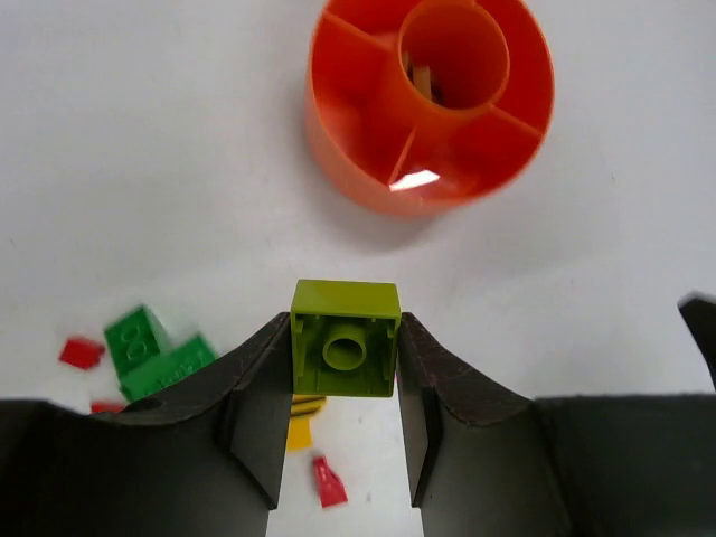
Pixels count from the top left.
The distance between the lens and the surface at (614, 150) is 38 cm.
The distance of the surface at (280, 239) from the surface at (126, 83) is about 15 cm.
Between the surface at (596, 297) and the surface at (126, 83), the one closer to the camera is the surface at (126, 83).
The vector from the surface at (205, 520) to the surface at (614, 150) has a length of 42 cm.
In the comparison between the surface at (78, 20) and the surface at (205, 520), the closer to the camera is the surface at (205, 520).
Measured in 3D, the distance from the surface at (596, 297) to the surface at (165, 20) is 40 cm.
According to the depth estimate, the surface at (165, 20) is 31 cm from the camera.
